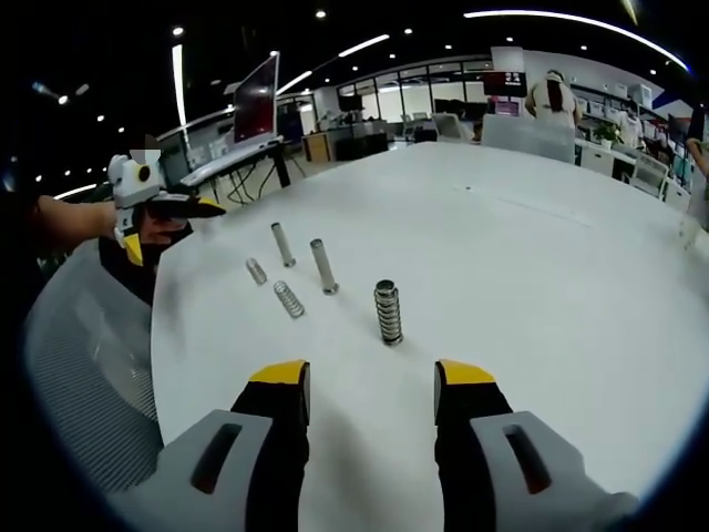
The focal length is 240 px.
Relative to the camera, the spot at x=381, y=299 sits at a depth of 0.15 m.
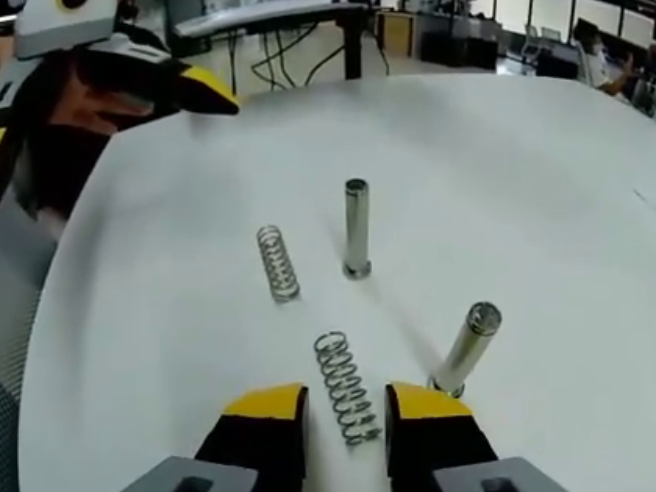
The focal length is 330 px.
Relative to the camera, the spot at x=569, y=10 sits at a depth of 3.17 m.
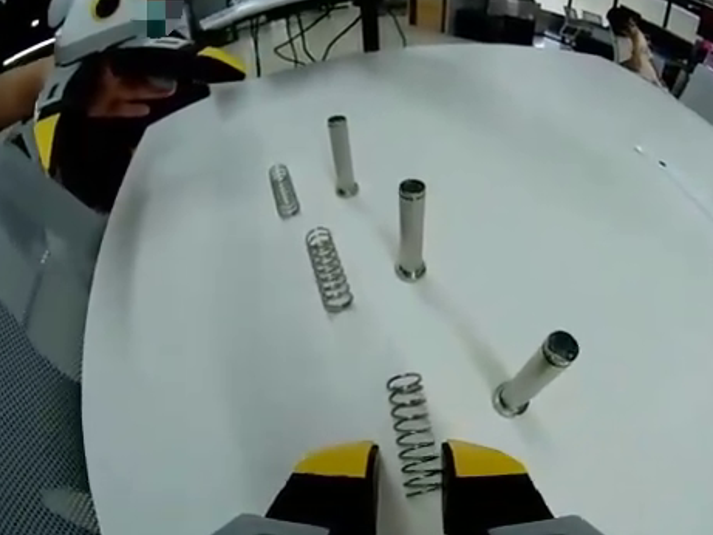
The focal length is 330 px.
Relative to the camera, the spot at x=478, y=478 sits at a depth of 0.07 m.
